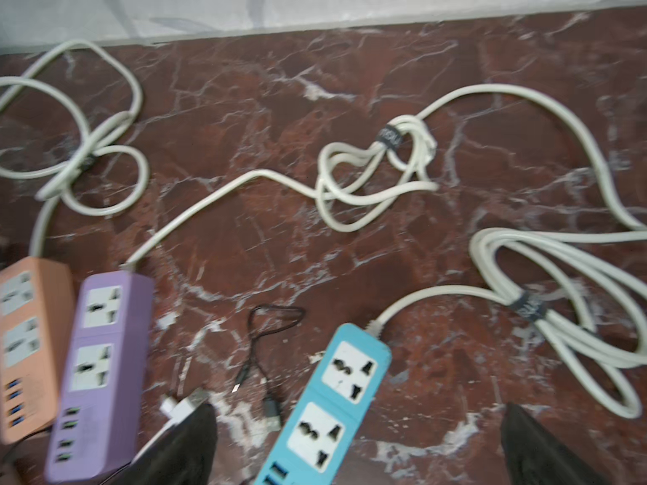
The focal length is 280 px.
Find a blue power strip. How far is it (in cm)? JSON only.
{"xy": [334, 401], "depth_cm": 22.0}
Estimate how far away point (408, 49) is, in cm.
36.0
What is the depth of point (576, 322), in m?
0.247
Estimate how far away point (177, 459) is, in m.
0.074
